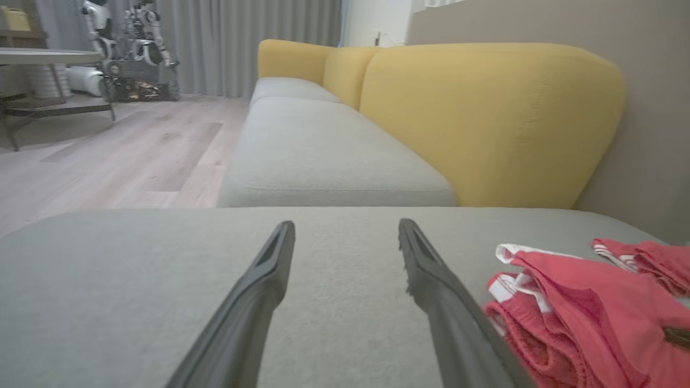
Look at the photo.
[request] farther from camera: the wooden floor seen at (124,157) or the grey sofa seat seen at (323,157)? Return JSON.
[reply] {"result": "wooden floor"}
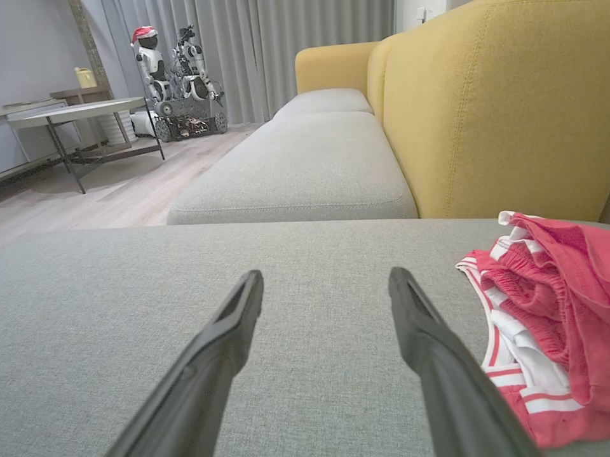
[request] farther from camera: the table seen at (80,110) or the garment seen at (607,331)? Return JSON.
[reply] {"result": "table"}
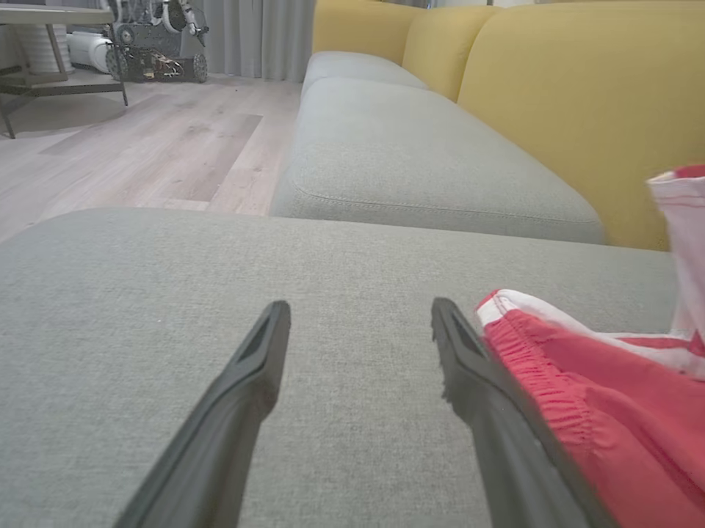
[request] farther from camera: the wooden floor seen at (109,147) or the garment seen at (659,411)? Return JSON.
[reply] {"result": "wooden floor"}
